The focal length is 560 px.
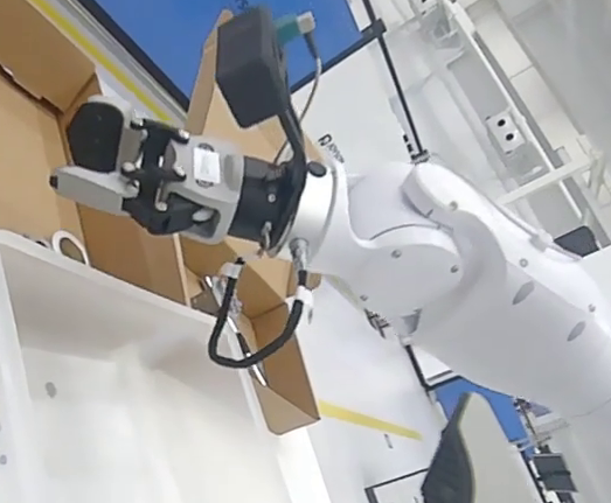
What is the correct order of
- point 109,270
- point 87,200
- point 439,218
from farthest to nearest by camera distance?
point 109,270
point 439,218
point 87,200

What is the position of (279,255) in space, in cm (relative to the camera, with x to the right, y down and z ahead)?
(-1.8, 0.3, 40.9)

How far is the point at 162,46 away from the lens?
2.828 metres

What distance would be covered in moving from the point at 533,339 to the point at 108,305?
0.309 metres

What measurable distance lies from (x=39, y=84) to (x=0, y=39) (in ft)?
0.196

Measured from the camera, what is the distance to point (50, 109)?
0.637m

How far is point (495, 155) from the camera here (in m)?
6.305

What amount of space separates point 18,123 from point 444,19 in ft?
20.978

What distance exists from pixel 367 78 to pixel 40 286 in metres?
4.339

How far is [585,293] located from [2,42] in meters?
0.546

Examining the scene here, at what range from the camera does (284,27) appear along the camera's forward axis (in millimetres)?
346

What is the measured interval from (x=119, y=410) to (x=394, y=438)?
385.1 centimetres

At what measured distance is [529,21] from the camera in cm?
621.6

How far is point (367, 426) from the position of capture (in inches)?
143.21

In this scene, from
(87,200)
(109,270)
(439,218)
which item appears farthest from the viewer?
(109,270)

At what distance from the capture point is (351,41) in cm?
326.8

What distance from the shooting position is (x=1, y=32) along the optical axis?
528mm

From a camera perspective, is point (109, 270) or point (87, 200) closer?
point (87, 200)

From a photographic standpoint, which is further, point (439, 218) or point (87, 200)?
point (439, 218)

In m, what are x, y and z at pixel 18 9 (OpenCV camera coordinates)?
(-0.267, -0.230, 0.525)

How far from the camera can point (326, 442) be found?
2.916 m

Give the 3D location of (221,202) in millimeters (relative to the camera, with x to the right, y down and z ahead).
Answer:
(-54, -32, 372)

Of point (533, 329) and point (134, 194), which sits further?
point (533, 329)
